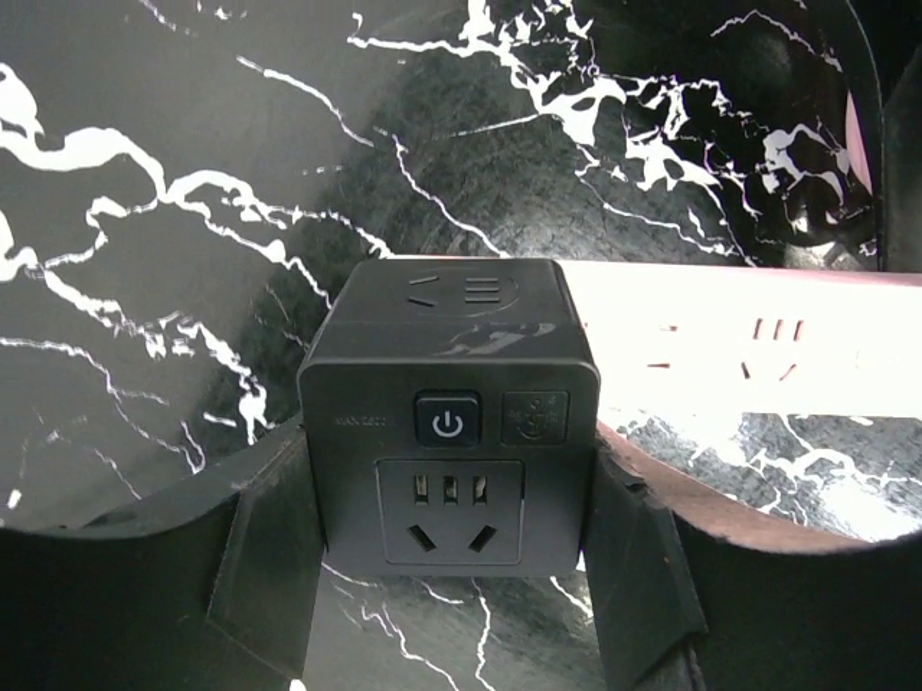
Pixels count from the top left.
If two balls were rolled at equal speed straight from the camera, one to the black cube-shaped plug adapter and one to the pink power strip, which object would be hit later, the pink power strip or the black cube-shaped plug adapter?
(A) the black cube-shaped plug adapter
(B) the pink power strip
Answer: B
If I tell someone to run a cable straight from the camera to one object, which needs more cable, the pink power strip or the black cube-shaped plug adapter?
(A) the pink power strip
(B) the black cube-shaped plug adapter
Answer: A
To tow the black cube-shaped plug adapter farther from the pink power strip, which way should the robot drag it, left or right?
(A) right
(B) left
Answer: B
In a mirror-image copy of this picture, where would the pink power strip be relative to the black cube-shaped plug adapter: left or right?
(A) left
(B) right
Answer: A
